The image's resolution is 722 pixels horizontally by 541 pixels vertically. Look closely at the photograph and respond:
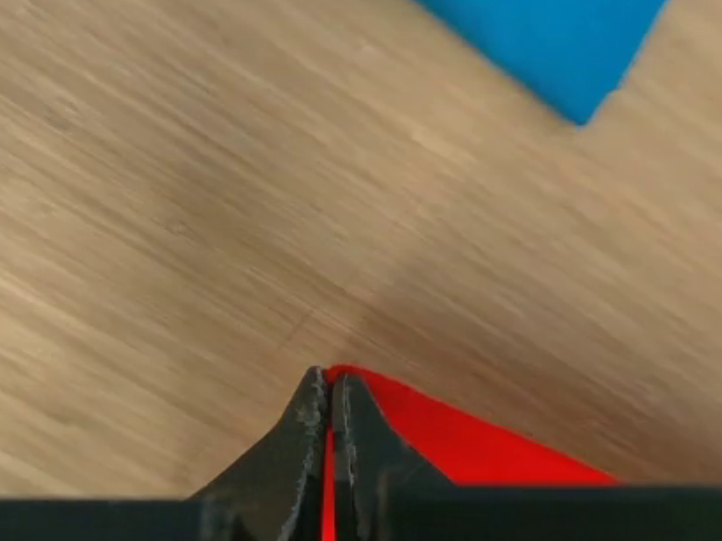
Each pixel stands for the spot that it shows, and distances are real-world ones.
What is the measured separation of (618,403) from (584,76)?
5.62 inches

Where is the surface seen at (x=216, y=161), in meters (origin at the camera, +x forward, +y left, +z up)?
(0.279, 0.058, 0.043)

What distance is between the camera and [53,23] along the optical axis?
0.877 feet

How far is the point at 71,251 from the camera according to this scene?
0.271m

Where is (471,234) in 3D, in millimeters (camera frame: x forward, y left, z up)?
(297, -47, 15)

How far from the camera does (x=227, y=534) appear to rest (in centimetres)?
3.8

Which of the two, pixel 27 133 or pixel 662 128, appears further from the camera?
pixel 662 128

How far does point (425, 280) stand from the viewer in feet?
0.966

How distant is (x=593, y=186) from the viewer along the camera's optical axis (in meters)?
0.304

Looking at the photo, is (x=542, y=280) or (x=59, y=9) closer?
(x=59, y=9)

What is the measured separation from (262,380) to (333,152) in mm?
98

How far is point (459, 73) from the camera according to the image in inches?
11.54

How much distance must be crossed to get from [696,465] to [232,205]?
0.789 feet

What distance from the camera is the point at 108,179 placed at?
272 mm

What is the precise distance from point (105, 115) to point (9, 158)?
1.57 inches

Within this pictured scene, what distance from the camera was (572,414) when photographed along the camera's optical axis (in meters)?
0.307

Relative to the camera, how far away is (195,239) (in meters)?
0.279

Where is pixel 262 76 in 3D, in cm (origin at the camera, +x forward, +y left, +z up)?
(28.0, 3.9, 7.7)

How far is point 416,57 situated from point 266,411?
0.159 meters

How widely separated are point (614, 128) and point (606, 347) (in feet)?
0.314
